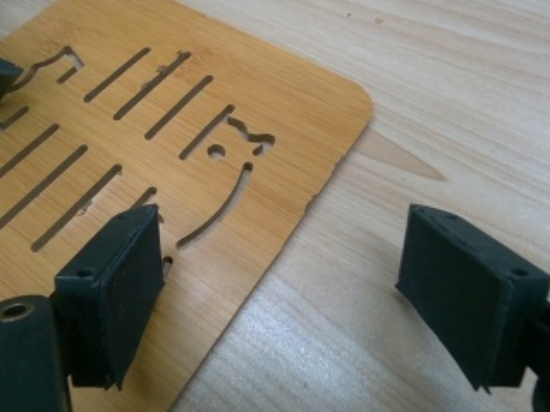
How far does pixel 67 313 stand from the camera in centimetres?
5.9

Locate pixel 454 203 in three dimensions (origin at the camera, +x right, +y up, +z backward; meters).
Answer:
(0.057, 0.001, -0.123)

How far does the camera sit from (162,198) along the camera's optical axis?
0.114m

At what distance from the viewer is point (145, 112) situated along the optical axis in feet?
0.423

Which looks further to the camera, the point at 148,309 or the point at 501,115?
the point at 501,115

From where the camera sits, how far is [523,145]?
0.447 feet

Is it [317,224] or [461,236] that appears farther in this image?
[317,224]

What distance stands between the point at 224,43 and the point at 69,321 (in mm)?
123

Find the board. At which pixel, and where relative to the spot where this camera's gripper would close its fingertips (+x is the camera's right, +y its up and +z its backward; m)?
[102,172], offset (-0.057, 0.019, -0.004)

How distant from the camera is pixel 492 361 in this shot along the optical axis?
0.067 meters

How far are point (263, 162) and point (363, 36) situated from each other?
0.079 meters

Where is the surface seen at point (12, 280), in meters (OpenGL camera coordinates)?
(-0.075, -0.021, -0.101)

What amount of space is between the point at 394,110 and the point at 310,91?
0.104 feet

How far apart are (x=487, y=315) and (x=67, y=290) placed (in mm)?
71

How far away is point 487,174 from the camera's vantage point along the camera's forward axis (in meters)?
0.129

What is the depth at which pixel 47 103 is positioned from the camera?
0.424ft

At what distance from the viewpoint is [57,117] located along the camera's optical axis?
0.126m

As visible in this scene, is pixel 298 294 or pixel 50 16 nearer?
pixel 298 294
